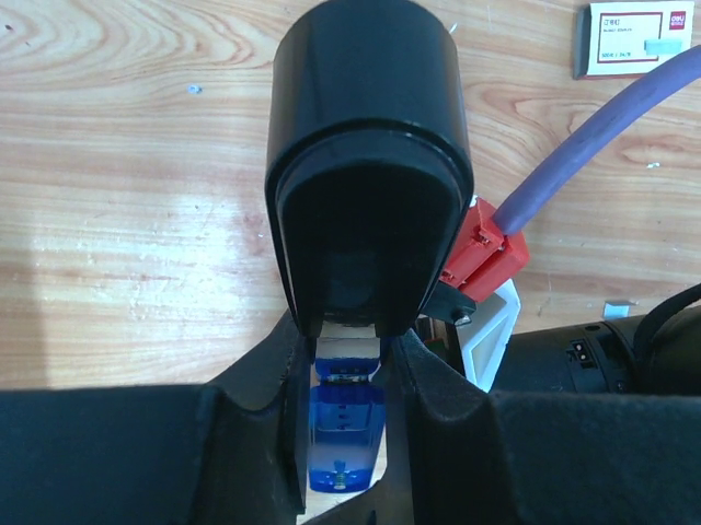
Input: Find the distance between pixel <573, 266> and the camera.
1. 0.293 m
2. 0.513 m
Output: 1
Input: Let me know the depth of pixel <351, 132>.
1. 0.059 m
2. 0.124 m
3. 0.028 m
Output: 1
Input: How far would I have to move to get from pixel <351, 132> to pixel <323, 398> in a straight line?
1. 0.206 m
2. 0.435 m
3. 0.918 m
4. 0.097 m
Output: 4
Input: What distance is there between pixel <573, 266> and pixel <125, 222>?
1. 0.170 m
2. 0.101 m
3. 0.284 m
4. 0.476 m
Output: 3
